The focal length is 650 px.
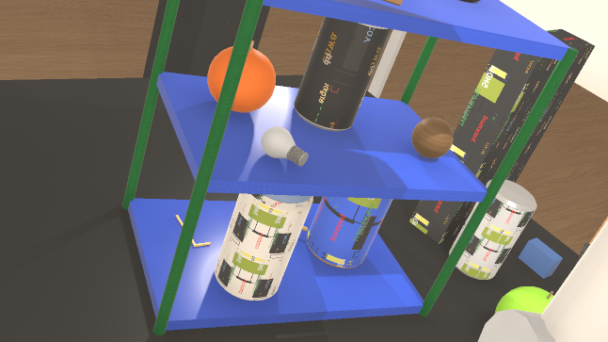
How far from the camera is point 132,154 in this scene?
32.72 inches

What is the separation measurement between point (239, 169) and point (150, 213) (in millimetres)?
216

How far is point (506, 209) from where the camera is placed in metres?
0.786

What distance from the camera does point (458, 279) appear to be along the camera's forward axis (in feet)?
2.727

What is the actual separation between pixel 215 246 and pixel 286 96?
182mm

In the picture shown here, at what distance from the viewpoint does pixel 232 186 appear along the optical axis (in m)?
0.532

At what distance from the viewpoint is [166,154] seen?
0.854m

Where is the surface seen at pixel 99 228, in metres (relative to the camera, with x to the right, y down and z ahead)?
(-0.220, 0.062, 0.694)

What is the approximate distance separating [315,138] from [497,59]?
280 mm

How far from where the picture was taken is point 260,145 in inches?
23.31

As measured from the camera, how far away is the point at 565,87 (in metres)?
0.894

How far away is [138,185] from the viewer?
780mm

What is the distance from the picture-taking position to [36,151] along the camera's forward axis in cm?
77.1

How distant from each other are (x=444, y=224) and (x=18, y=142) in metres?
0.553

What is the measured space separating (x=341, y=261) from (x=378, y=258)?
2.78 inches

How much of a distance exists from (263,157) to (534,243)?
1.642 feet

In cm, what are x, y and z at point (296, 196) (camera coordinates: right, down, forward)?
(-0.7, 2.3, 59.0)

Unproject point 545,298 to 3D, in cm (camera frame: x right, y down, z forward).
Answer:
(26.8, 14.1, 71.9)
